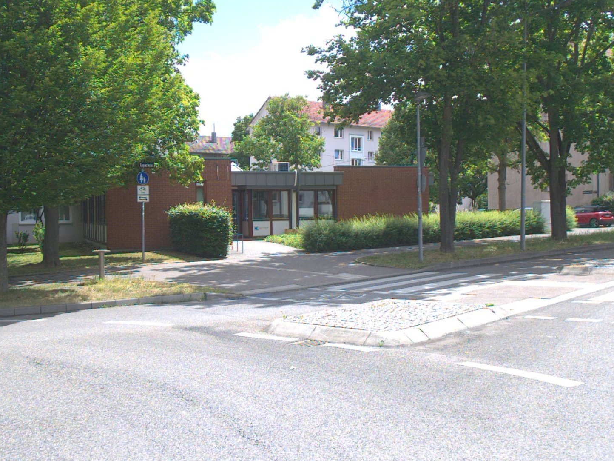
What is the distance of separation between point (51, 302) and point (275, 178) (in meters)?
20.3

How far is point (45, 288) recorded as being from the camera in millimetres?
17635

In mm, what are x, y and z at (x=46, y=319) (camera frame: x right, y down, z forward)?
(-5021, 1641, 13161)

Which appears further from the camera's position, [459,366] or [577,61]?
[577,61]

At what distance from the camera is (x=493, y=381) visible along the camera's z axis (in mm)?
6632

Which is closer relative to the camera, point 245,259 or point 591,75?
point 245,259

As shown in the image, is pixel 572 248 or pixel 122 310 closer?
pixel 122 310

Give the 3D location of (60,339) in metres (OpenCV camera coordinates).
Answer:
(-3.71, 1.57, 10.29)

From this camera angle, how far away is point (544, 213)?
37.3m

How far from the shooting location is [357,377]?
702 centimetres

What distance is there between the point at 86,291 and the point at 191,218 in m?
9.20

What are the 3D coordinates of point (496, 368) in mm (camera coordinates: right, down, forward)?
(1975, 1369, 7247)

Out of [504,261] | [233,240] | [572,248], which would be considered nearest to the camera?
[504,261]

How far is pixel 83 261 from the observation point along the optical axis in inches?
999

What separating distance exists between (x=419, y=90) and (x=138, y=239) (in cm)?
1334

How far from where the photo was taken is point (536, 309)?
11717 millimetres

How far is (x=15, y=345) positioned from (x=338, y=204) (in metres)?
27.2

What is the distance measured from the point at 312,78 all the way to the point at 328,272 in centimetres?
651

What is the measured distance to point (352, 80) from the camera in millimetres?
22763

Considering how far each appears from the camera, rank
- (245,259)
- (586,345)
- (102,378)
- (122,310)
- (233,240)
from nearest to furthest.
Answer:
(102,378), (586,345), (122,310), (245,259), (233,240)

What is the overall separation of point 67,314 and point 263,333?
5.39m

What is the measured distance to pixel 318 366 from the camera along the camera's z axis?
7.61 m

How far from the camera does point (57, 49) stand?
1338 centimetres
